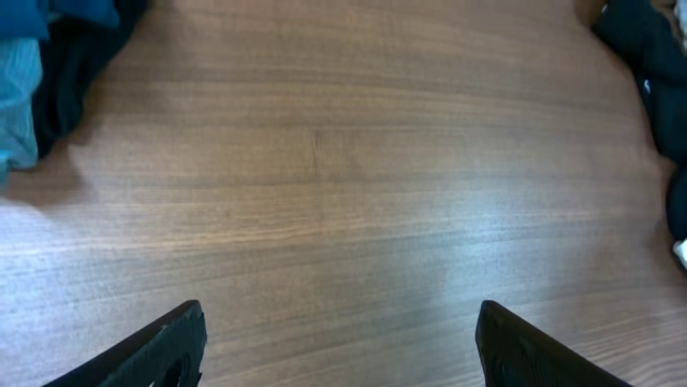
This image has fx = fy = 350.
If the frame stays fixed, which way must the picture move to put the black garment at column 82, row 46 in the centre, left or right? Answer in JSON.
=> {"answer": "right"}
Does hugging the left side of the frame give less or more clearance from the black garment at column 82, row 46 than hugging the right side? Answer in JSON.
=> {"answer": "less"}
